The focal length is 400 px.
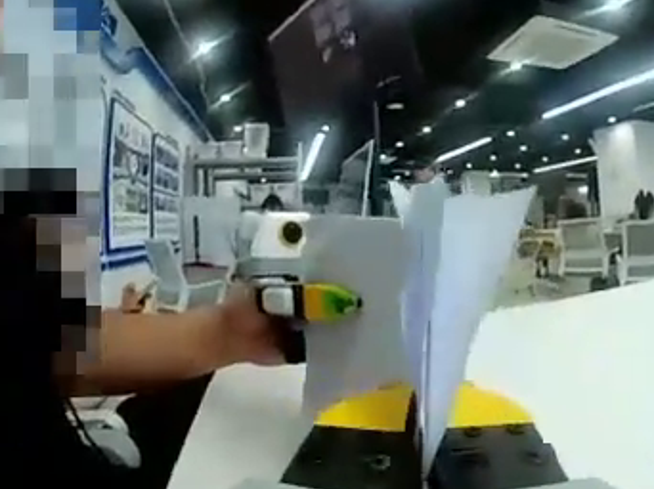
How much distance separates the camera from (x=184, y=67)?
13.054ft

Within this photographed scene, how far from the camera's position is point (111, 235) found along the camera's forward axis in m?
2.698

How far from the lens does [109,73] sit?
2524 mm

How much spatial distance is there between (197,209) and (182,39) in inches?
77.71

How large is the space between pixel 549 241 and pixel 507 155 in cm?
143.4

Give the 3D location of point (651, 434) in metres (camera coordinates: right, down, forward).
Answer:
(0.268, 0.183, 0.240)

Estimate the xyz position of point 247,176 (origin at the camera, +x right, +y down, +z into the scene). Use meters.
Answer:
(-1.074, -0.871, 5.240)

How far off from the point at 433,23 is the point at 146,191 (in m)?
3.001

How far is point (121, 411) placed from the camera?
761 millimetres

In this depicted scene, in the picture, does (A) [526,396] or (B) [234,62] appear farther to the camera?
(B) [234,62]

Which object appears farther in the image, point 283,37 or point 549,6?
point 549,6

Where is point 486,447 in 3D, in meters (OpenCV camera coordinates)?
(0.032, 0.046, 0.075)

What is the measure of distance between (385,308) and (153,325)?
0.889 ft

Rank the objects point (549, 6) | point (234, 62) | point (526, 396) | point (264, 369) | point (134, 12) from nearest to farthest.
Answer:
1. point (526, 396)
2. point (264, 369)
3. point (549, 6)
4. point (134, 12)
5. point (234, 62)

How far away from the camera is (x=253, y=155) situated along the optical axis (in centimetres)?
503.5

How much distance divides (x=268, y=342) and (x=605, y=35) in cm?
357.9

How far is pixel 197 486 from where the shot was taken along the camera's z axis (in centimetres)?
27.9

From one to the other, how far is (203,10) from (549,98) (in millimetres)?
4261

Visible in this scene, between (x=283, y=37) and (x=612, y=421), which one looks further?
(x=283, y=37)

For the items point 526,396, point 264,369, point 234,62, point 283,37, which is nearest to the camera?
point 526,396

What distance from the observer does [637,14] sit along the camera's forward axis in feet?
7.586

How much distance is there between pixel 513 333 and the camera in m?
0.632

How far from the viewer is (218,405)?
1.471 ft
